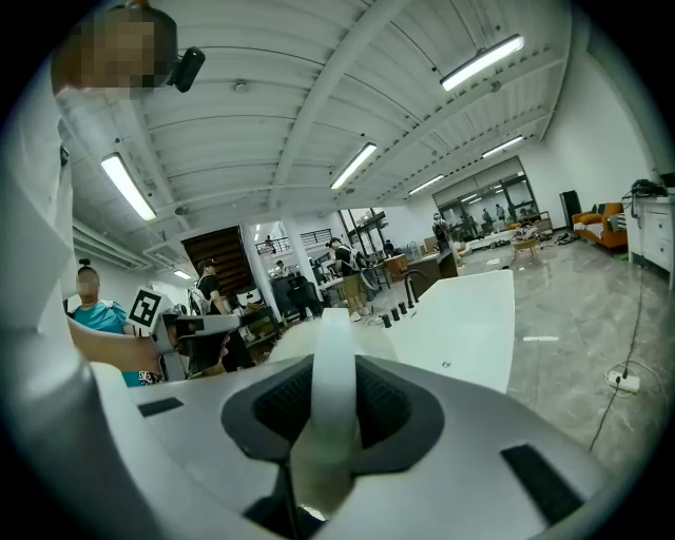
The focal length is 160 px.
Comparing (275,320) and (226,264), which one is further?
(226,264)

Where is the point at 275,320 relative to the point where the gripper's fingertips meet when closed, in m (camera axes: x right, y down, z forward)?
(-1.091, 0.690, 2.523)

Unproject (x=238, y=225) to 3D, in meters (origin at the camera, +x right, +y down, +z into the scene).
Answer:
(-2.022, -1.056, 2.847)

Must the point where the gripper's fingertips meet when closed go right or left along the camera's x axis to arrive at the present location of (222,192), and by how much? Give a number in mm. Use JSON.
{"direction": "left", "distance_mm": 1716}

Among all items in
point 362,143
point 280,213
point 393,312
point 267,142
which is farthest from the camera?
point 280,213

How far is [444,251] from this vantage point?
210.8 centimetres

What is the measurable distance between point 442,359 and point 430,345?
6.19 inches

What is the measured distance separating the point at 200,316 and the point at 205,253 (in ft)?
13.129

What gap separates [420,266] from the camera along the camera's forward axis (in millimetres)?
2018

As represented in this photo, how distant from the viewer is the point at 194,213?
2175mm

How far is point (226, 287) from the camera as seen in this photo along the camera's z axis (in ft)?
11.414

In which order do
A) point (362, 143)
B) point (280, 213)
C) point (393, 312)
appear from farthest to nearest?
point (280, 213), point (362, 143), point (393, 312)

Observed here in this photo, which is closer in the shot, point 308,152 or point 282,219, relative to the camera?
point 308,152

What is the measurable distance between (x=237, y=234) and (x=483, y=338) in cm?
444.5

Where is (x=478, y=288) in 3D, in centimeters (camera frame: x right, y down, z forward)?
(124.5, 9.9, 116.7)

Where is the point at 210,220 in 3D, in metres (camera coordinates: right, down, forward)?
(-2.337, -1.027, 2.366)

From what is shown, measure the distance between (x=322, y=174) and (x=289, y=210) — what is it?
103.6 centimetres

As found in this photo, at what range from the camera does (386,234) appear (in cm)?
539.6

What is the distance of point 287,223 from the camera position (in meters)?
3.186

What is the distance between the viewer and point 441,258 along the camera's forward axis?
1.910m

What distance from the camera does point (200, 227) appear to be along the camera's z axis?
2265 millimetres

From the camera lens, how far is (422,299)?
1.234 metres

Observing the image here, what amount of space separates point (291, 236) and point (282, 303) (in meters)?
1.418

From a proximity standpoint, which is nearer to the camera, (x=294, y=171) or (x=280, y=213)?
(x=294, y=171)

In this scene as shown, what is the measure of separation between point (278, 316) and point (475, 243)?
614.0cm

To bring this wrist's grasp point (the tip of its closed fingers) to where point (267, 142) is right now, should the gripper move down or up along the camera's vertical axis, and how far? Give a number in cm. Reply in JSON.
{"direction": "up", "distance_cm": 176.4}

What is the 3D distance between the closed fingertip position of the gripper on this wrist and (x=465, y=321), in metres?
1.699
